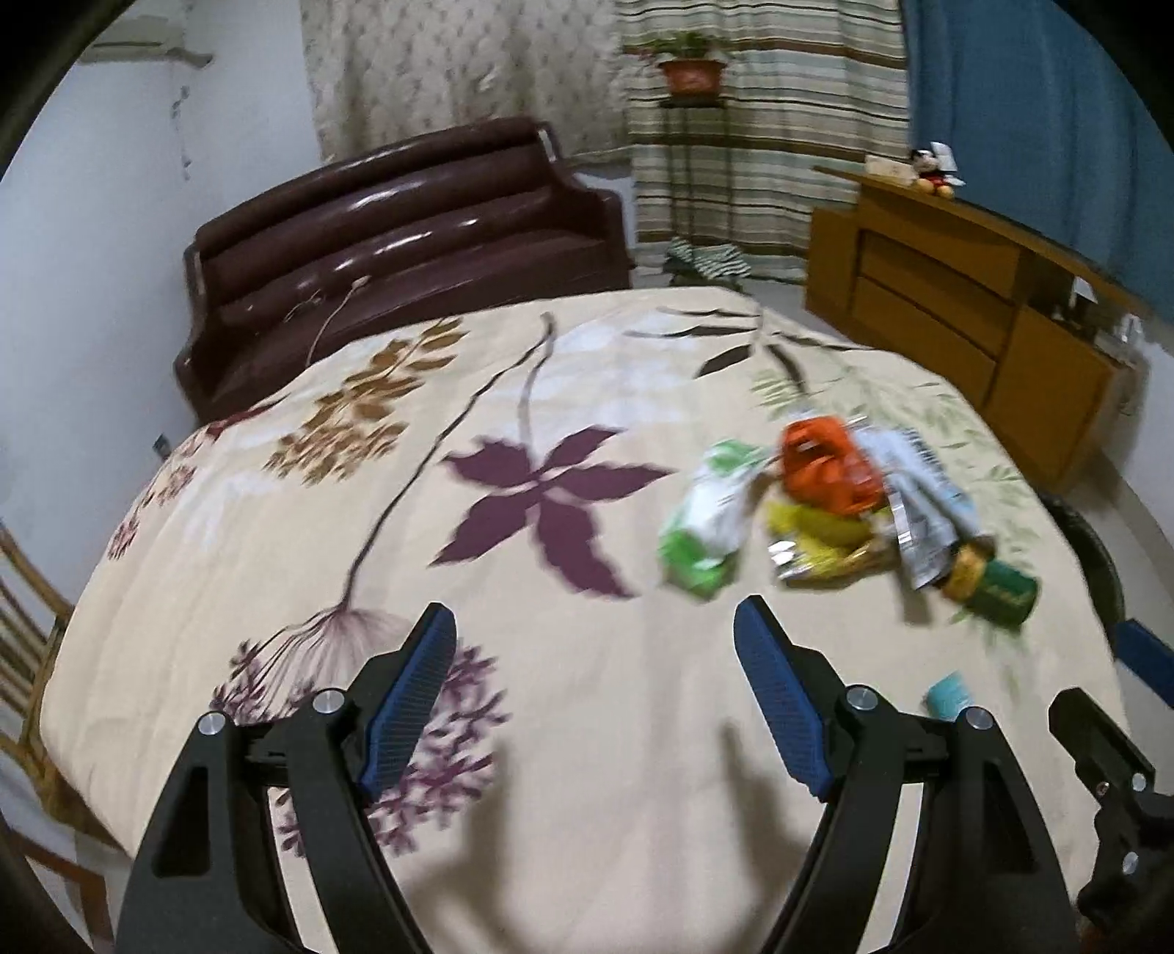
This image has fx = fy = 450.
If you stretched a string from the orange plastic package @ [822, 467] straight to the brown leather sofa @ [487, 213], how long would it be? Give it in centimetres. 208.8 cm
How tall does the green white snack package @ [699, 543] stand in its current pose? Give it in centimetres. 2.4 cm
